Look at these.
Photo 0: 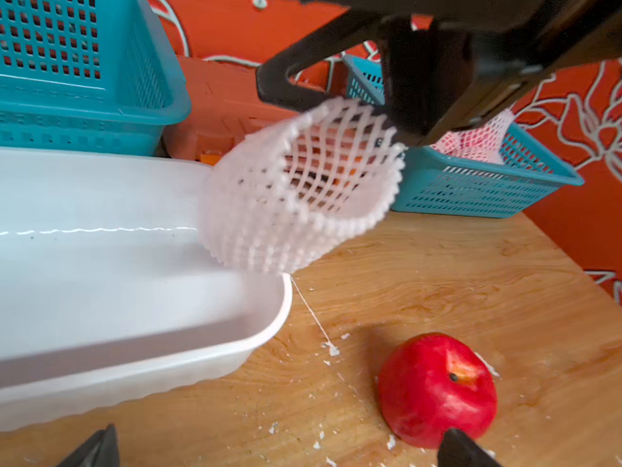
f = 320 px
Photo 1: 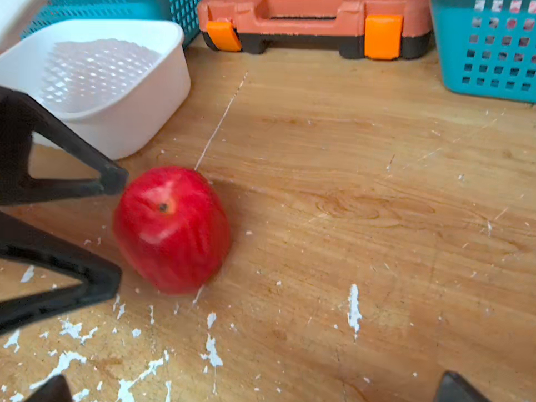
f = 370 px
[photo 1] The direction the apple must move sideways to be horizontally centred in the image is right.
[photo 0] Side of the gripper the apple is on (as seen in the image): right
